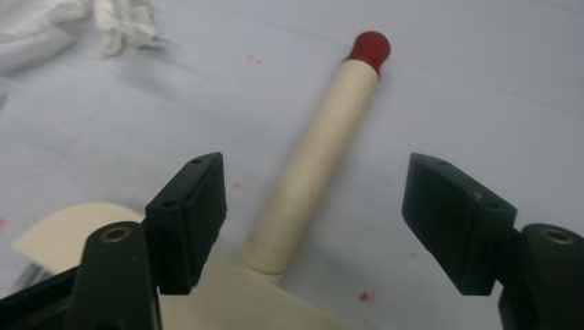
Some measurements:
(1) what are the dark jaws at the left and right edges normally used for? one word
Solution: gripping
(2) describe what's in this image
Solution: Two dark gripper fingers frame a pale wooden rod with a red end, lying on a whitish surface with a flat cream-colored piece in front and crumpled white material at the top left.
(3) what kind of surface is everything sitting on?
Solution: a pale, whitish flat surface with small red specks
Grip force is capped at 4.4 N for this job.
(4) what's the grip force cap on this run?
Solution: The grip force cap is 4.4 N.
(5) I'm wondering whether the handle seen at 324,165 is less wide than 0.01 m. (yes/no)
Solution: No
